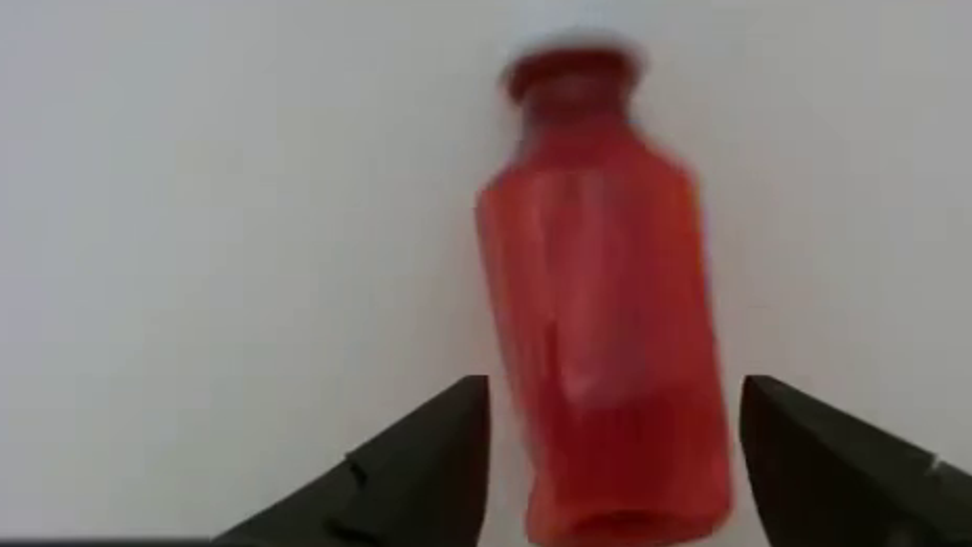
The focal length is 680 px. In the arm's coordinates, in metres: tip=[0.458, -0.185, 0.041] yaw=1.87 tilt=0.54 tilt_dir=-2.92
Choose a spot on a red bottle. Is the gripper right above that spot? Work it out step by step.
Red bottle: at (604, 334)
Spot straight below the gripper: (616, 402)
Gap right in the picture ~ -0.003 m
Gap up in the picture ~ 0.010 m
Picture right, in the arm's axes = (cos(yaw), sin(yaw)) = (cos(1.87), sin(1.87)) = (-0.295, 0.956)
Picture up, in the arm's axes = (-sin(yaw), cos(yaw)) = (-0.956, -0.295)
Move = gap right * picture right + gap up * picture up = -0.003 * (-0.295, 0.956) + 0.010 * (-0.956, -0.295) = (-0.009, -0.006) m
New position = tip + move = (0.458, -0.185) + (-0.009, -0.006) = (0.449, -0.191) m
Distance to move = sqrt((-0.009)**2 + (-0.006)**2) = 0.011 m
Lined up (within 0.02 m)? 0.011 < 0.02, so yes
